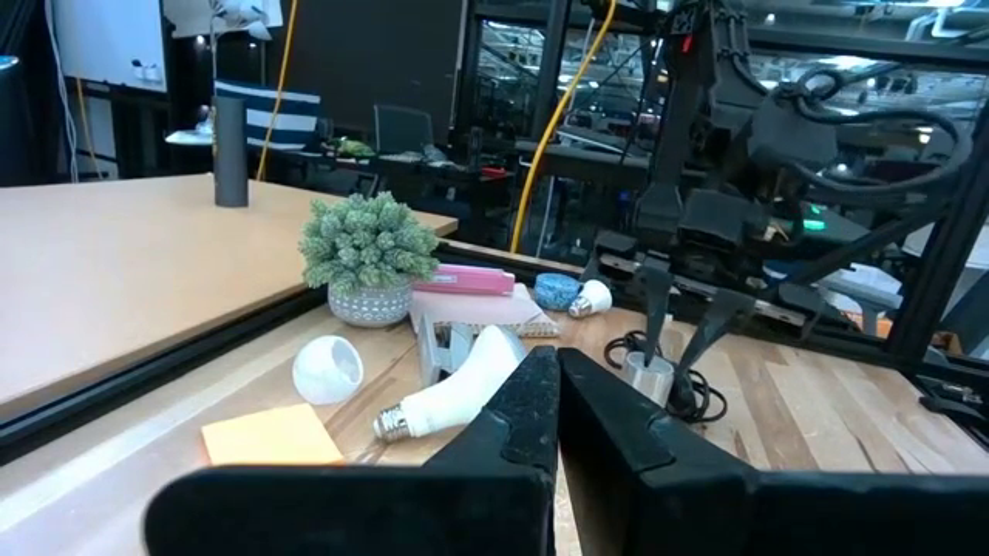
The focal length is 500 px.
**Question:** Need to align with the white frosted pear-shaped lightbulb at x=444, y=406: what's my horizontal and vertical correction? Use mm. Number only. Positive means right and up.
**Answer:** (-53, -164)

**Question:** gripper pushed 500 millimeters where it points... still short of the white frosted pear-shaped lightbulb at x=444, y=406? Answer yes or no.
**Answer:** no

